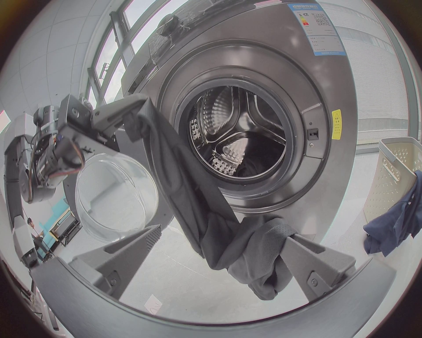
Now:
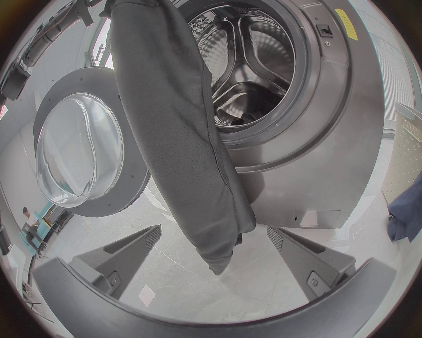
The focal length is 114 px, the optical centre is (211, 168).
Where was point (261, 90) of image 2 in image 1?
[260, 137]
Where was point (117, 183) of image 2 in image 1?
[152, 219]
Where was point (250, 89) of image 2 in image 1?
[251, 135]
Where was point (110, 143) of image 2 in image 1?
[149, 195]
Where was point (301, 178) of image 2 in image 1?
[283, 217]
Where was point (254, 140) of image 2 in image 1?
[252, 197]
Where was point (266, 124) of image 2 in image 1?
[260, 190]
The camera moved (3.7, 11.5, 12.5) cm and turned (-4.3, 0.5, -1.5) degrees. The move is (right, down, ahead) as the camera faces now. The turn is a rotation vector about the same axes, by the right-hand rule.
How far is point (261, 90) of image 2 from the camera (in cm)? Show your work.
Match in image 1: (260, 137)
Lens distortion: too large to triangulate
Depth ≈ 35.5 cm
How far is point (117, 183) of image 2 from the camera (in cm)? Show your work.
Match in image 1: (152, 219)
Lens distortion: too large to triangulate
Depth ≈ 26.6 cm
